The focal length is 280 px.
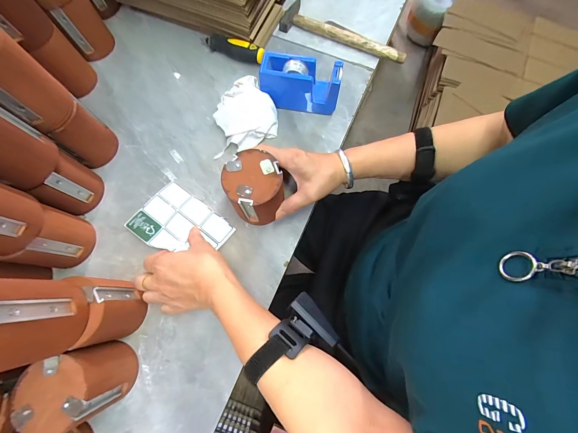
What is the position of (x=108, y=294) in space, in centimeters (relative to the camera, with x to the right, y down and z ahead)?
(-21.9, 9.4, 33.5)

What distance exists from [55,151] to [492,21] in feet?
4.855

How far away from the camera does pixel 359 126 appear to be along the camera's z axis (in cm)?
119.3

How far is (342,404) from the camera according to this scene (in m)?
0.250

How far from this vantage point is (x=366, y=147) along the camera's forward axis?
39.8 cm

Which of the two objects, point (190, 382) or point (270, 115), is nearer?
point (190, 382)

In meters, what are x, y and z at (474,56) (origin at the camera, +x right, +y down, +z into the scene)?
(0.703, -0.607, 1.047)

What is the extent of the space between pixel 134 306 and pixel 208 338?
0.108 metres

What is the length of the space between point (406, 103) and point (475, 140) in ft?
3.556

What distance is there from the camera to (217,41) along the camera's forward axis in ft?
1.656

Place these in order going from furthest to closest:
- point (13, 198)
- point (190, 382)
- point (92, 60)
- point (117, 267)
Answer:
point (92, 60), point (117, 267), point (190, 382), point (13, 198)

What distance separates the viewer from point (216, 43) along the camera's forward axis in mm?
509

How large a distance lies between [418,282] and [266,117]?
1.161ft

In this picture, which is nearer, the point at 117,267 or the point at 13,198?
the point at 13,198

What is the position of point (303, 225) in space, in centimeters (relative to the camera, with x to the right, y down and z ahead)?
(2.3, 1.4, 43.5)

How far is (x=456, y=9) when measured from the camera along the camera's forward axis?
3.455ft

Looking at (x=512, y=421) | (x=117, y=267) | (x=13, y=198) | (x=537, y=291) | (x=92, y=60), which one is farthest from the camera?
(x=92, y=60)

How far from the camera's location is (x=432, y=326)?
0.204 m

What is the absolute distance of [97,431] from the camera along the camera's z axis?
36.4 cm

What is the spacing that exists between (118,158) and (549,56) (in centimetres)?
153.5

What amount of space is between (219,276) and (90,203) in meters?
0.265

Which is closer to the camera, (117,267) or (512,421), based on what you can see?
(512,421)

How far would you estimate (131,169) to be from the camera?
468 mm
